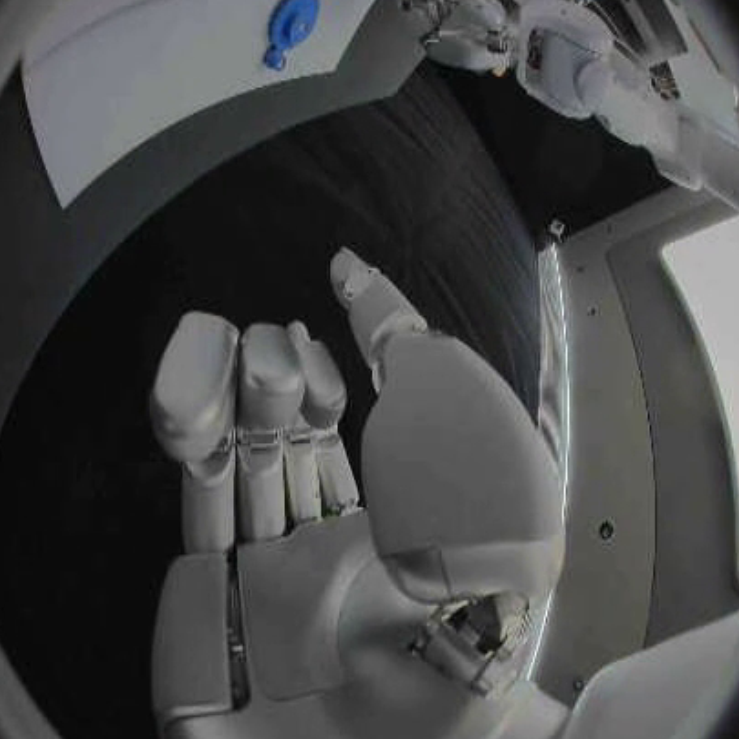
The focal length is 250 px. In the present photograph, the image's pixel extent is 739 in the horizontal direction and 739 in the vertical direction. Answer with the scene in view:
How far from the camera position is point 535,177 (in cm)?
218.3

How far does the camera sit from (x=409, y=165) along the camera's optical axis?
3.567 ft

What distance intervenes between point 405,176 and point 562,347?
1.787m

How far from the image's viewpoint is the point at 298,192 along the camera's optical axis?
2.213 ft

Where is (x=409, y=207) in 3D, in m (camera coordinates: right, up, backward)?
(0.185, 0.589, -1.021)

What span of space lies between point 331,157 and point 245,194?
1.250 ft

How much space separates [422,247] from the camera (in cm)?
103.0

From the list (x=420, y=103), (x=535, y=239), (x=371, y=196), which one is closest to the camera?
(x=371, y=196)

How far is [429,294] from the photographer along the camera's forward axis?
39.81 inches

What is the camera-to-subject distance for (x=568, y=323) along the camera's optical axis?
185.7 cm

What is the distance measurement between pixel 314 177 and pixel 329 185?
0.057m

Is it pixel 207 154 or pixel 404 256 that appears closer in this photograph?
pixel 207 154

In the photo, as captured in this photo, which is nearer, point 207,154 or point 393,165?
point 207,154

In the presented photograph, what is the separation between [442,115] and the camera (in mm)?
1535

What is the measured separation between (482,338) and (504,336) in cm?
32.1

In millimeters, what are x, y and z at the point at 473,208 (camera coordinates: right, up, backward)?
(715, 877, -1472)

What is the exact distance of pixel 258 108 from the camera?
0.765 ft
